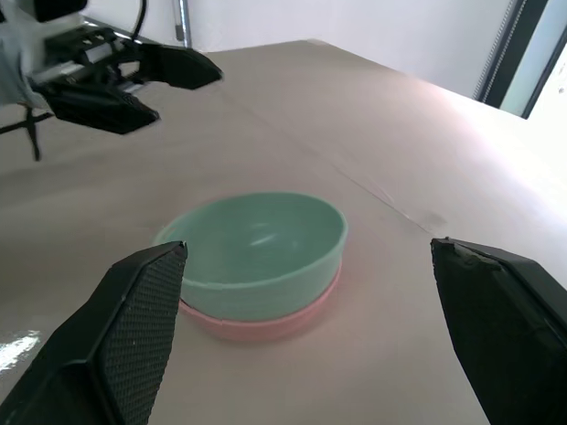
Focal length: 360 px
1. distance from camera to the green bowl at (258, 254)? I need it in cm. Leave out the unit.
30.0
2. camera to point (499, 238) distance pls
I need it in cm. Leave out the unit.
35.2
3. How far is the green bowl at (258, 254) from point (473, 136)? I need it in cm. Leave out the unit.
38.9
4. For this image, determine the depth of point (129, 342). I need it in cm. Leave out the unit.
6.5
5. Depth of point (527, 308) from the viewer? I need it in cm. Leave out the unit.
6.5
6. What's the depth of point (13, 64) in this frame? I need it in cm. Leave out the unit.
24.7
